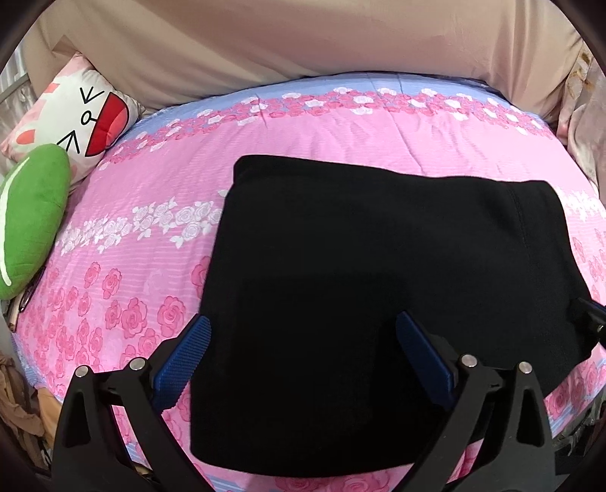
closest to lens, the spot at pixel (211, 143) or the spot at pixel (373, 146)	The spot at pixel (373, 146)
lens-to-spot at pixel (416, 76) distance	38.9 cm
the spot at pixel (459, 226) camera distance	14.1 cm
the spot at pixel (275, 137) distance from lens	29.1 cm
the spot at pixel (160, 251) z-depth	19.8 cm
